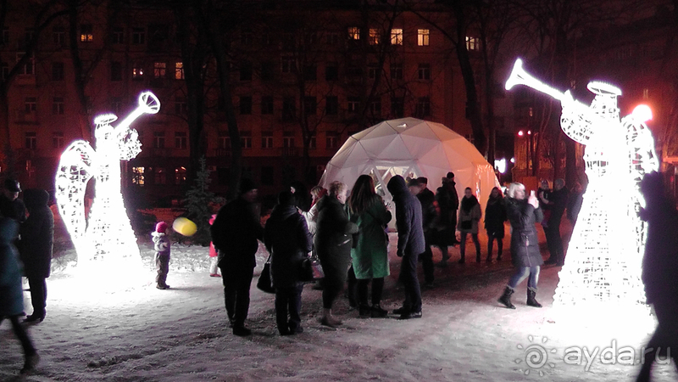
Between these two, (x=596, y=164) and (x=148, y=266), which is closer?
(x=596, y=164)

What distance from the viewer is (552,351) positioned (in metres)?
6.12

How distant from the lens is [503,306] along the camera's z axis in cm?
812

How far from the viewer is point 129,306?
8.42m

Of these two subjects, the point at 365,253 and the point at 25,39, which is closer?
the point at 365,253

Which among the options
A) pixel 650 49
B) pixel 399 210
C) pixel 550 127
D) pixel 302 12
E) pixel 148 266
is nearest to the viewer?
pixel 399 210

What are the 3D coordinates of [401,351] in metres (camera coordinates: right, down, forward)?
(0.64, 1.64, 6.07)

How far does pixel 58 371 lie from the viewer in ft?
18.2

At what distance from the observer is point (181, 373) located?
5.42m

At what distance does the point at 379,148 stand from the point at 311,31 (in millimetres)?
19111

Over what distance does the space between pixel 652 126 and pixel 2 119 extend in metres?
37.2

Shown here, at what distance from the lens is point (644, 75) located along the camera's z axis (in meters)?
42.6

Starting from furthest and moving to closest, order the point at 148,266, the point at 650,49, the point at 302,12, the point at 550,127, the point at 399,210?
the point at 650,49 → the point at 302,12 → the point at 550,127 → the point at 148,266 → the point at 399,210

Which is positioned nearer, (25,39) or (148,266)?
(148,266)

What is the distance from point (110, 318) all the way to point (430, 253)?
491cm

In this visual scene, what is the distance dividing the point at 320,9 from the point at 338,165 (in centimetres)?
2121

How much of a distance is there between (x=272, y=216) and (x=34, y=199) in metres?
3.12

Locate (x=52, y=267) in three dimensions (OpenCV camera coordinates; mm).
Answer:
(-5624, 1504, 11672)

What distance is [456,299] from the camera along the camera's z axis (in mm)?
8734

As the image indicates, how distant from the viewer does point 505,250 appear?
14023 millimetres

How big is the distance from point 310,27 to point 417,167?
20484 millimetres

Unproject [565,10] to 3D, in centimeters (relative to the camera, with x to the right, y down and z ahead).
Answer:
(830, -659, 2180)

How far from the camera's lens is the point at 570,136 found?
7.71m
